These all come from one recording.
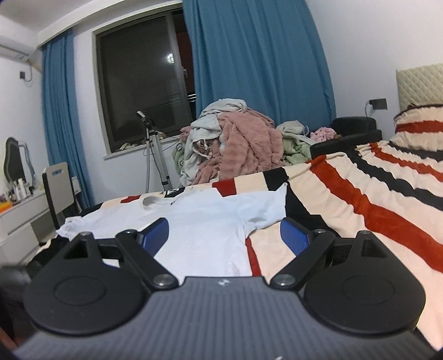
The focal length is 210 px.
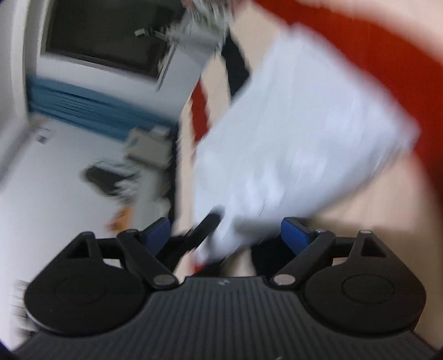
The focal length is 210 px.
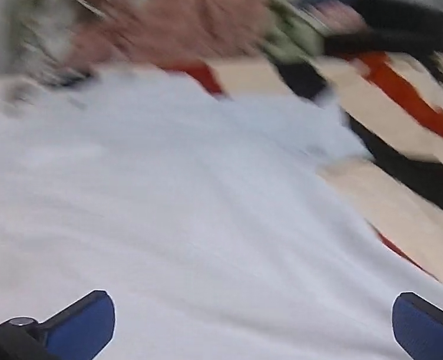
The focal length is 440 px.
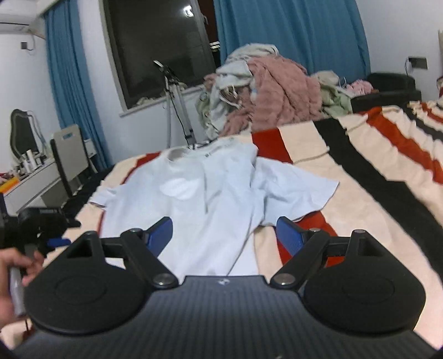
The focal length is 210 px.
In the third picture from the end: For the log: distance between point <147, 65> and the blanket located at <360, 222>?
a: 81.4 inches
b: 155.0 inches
a
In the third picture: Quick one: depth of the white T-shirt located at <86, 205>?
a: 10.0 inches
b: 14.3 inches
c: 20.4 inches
b
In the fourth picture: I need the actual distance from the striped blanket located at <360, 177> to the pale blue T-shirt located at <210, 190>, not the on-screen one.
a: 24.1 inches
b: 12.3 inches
b
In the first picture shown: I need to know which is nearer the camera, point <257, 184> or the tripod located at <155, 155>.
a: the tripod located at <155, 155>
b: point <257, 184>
b
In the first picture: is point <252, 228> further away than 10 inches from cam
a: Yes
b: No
a
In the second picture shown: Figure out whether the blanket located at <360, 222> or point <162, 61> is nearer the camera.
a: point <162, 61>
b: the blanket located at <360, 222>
b
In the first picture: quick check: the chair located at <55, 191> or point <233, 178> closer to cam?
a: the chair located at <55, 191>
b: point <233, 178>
b
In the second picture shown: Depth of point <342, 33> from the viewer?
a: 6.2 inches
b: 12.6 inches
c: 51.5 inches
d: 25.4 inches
a
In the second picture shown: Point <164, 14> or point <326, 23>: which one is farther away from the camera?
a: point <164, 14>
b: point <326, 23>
a
